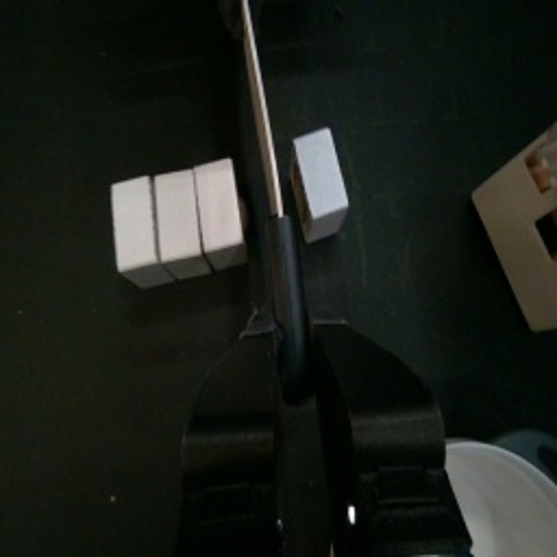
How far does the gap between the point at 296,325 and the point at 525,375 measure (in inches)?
6.66

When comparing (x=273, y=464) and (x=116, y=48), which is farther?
(x=116, y=48)

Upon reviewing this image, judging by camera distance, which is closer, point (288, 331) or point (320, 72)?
point (288, 331)

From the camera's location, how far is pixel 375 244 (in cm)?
21.4

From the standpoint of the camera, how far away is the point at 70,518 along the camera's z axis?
0.574 feet

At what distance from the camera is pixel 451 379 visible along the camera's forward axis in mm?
199

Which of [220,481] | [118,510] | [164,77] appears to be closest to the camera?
[220,481]

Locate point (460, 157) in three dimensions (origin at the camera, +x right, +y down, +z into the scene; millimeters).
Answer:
(121, -60, 229)

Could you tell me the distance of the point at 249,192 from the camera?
216 mm

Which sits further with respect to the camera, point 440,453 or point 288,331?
point 288,331

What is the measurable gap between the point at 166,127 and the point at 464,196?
19.9 centimetres

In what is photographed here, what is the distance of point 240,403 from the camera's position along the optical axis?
0.074 metres

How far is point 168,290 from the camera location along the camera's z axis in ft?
0.661

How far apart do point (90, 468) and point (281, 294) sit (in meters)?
0.141

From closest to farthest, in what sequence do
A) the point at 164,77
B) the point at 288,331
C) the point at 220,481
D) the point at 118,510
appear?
the point at 220,481, the point at 288,331, the point at 118,510, the point at 164,77

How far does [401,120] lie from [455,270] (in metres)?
0.084

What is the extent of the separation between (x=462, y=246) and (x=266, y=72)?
0.157m

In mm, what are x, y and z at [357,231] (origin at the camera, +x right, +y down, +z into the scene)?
(49, -21, 215)

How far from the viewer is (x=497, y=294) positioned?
0.210 m

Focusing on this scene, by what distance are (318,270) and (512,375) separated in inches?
4.86

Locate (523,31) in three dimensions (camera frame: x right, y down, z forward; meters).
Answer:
(0.182, -0.138, 0.254)

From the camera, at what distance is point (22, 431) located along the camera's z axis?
0.599ft

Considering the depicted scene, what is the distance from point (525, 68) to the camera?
24.7 centimetres
